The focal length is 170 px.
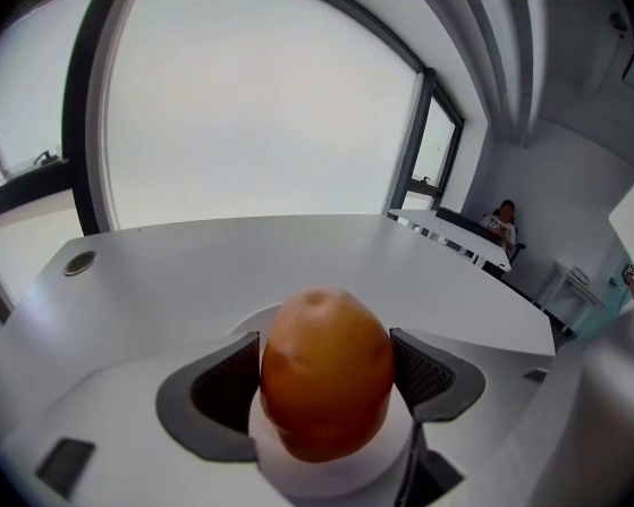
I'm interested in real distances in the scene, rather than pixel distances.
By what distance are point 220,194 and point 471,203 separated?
243.2 cm

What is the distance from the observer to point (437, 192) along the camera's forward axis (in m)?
1.468

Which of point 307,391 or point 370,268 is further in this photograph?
point 370,268

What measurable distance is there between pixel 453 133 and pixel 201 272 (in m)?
2.219

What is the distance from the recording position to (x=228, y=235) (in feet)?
1.033

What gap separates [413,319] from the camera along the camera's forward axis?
8.05 inches

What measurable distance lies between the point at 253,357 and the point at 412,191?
4.952 ft

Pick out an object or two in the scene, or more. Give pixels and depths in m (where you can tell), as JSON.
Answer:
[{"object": "fruit", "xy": [326, 371], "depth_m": 0.073}, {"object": "counter", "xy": [251, 263], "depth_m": 0.254}, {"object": "plate", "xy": [340, 479]}, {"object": "grommet", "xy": [78, 261]}]

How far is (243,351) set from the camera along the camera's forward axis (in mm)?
85

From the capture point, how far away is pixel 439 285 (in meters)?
0.277

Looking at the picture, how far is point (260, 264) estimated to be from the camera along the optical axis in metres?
0.256

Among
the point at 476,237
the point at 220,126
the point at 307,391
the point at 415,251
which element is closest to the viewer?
the point at 307,391

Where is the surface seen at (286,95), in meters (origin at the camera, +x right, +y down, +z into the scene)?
(-0.132, -0.630, 0.534)

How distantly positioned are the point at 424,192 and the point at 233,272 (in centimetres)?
167.6

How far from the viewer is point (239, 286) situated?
0.212 meters

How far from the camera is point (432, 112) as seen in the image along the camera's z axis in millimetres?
921

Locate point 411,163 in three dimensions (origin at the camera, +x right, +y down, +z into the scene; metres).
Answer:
(0.659, -0.635, 1.020)

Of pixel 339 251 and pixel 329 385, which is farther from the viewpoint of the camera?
pixel 339 251
